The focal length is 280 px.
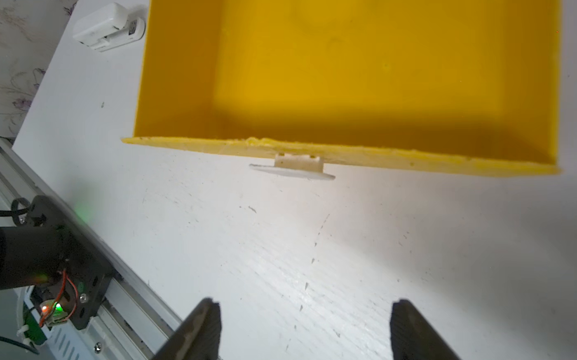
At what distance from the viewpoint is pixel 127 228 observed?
326 millimetres

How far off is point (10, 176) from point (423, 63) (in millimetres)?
616

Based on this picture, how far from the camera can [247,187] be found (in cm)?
26.2

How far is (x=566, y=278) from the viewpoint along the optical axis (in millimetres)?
158

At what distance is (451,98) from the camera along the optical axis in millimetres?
132

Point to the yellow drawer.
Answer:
(329, 156)

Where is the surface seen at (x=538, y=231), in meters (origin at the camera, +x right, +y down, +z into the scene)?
(0.151, 0.029, 0.165)

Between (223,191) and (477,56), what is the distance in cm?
22.2

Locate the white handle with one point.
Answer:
[296, 168]

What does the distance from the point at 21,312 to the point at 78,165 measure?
185mm

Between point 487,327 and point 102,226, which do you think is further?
point 102,226

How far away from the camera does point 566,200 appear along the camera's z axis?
161 mm

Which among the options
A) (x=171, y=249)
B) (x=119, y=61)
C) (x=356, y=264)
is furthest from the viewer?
(x=119, y=61)

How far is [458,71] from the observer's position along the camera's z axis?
13.0cm

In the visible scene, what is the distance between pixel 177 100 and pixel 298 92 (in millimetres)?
75

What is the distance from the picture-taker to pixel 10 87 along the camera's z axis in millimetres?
495

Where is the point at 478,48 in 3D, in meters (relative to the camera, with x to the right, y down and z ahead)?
(0.092, -0.059, 0.127)

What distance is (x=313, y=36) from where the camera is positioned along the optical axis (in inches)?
6.35

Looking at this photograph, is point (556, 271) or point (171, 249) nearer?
point (556, 271)
